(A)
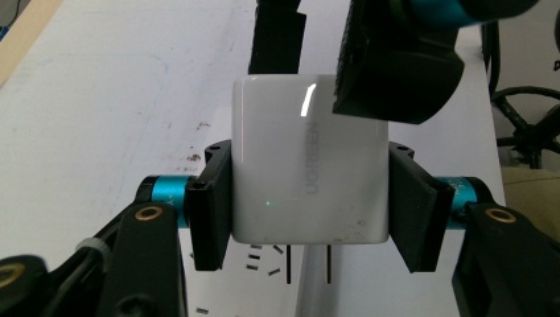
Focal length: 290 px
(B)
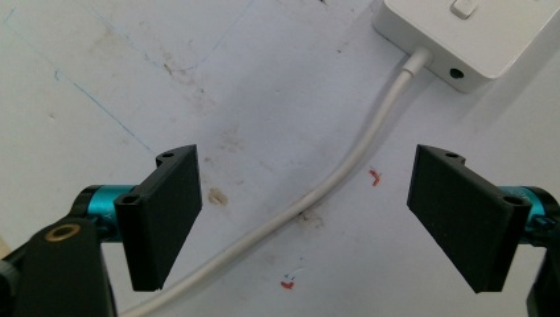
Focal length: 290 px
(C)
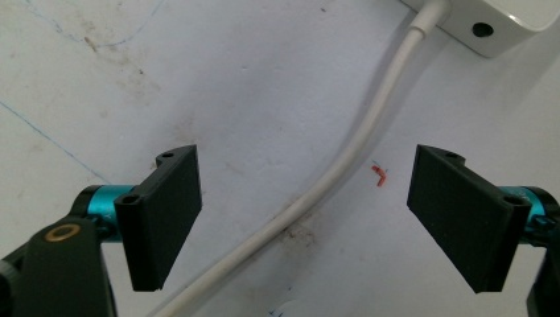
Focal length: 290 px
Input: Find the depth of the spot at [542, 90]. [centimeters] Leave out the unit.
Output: 14.9
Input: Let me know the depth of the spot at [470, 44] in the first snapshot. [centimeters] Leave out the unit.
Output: 26.2
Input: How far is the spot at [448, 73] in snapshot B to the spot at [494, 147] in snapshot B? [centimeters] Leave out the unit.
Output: 6.0
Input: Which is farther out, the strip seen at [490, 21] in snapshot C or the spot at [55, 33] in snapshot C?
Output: spot at [55, 33] in snapshot C
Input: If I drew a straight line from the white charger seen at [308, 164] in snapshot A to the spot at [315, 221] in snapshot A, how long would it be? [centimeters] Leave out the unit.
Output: 1.6
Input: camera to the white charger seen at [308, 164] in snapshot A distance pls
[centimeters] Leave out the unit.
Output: 7.9
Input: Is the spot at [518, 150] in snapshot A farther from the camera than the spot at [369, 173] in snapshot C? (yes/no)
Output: yes
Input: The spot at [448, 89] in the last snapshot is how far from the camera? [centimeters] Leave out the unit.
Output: 15.1
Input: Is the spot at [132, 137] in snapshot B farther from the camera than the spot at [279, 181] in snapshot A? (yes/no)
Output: yes
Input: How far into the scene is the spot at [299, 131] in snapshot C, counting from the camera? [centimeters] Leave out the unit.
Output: 15.4
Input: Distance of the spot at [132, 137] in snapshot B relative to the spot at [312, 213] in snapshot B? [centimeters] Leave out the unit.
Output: 14.8
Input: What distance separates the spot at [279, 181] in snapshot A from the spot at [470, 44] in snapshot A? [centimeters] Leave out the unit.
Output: 27.7
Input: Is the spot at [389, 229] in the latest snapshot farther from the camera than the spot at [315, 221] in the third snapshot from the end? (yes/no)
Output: yes
